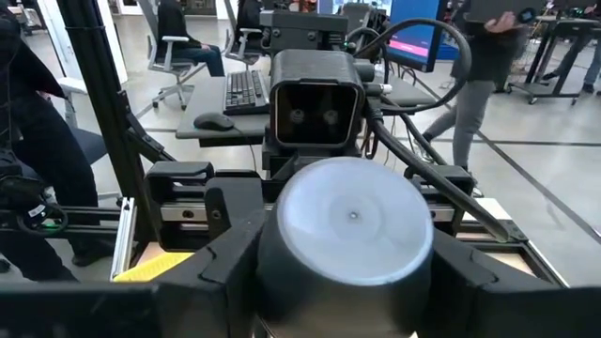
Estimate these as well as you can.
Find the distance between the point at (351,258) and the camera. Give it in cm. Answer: 6.6 cm
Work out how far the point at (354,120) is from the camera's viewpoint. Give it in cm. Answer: 17.6 cm
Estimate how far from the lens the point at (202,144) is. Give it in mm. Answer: 863 mm
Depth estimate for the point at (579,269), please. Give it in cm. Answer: 167.2 cm
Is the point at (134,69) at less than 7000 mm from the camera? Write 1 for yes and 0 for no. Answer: 1
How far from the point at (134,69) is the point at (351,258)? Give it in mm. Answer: 4774 mm
